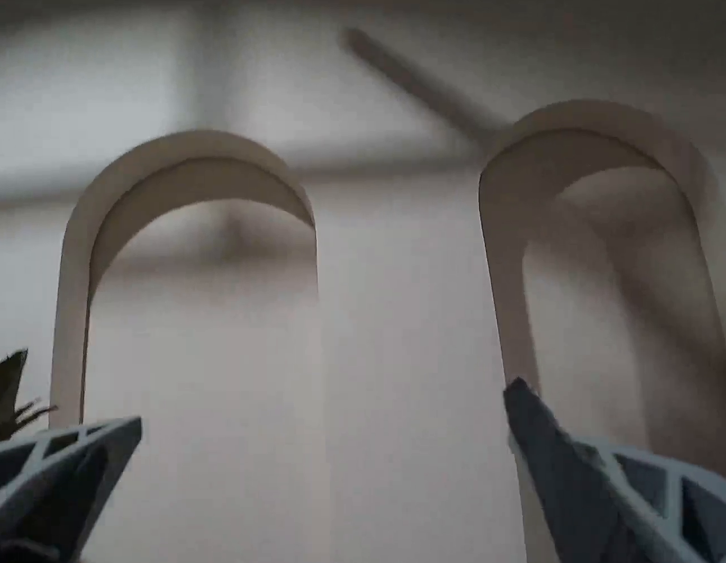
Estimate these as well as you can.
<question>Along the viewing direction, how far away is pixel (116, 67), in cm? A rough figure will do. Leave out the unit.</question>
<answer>180</answer>
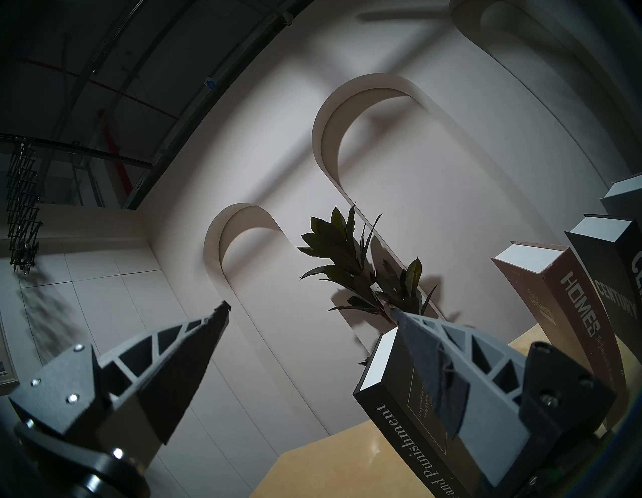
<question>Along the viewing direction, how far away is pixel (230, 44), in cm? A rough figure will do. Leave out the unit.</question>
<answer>295</answer>
